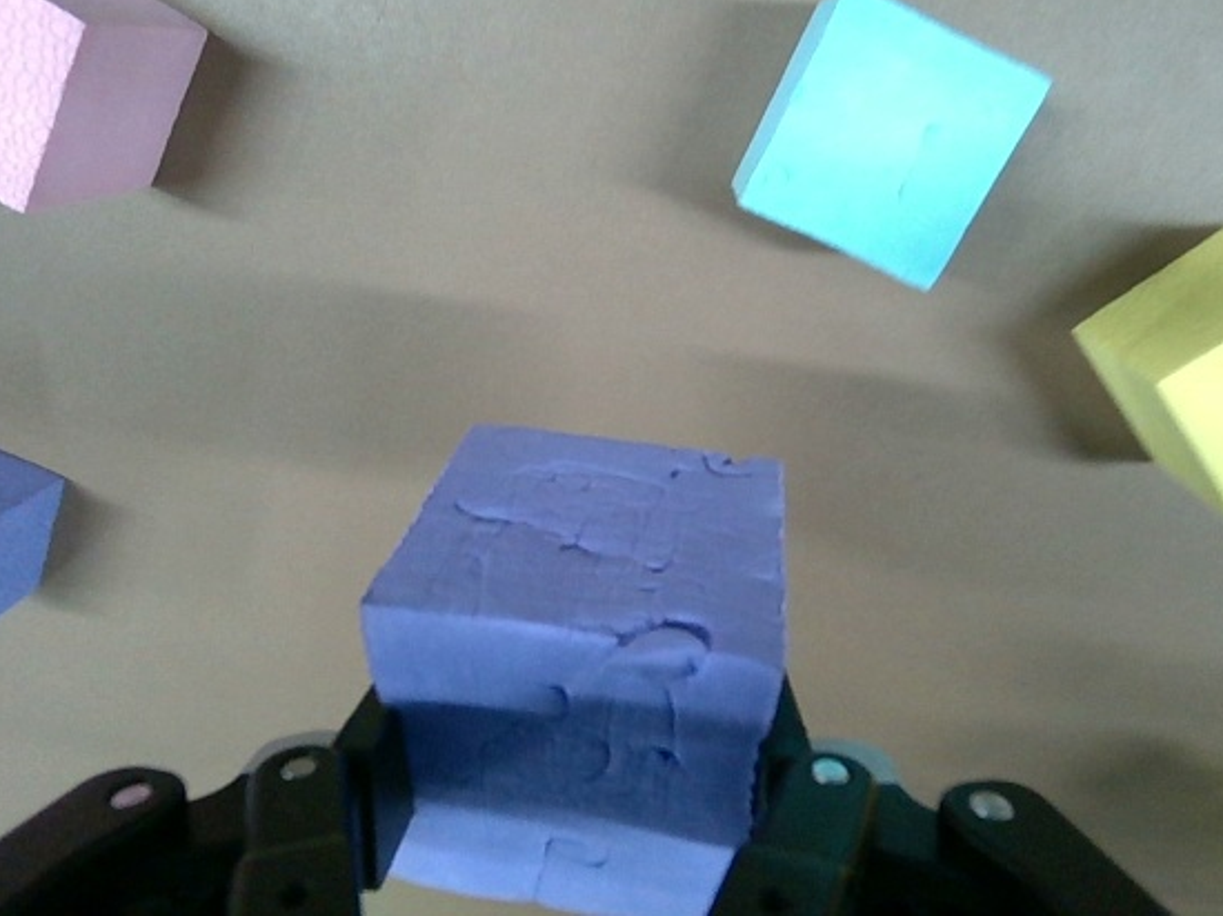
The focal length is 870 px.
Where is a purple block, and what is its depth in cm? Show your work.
Location: (577, 632)
Edge pixels: (368, 646), (776, 698)
Size in the image = √((776 − 368)² + (698 − 646)²) = 411 px
Actual size ≈ 5.8 cm
Distance from the camera = focal length × actual size / size in the image = 870 × 5.8 / 411 = 12.3 cm
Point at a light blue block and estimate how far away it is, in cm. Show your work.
Location: (892, 125)
Edge pixels: (834, 247), (942, 28)
Size in the image = √((942 − 834)² + (247 − 28)²) = 244 px
Actual size ≈ 6.0 cm
Distance from the camera = focal length × actual size / size in the image = 870 × 6.0 / 244 = 21.4 cm
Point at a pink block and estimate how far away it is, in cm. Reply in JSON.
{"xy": [58, 70], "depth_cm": 23.0}
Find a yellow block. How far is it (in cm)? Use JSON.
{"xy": [1219, 359], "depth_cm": 23.8}
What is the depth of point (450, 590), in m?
0.124
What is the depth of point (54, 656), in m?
0.375
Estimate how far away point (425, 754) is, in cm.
13.0
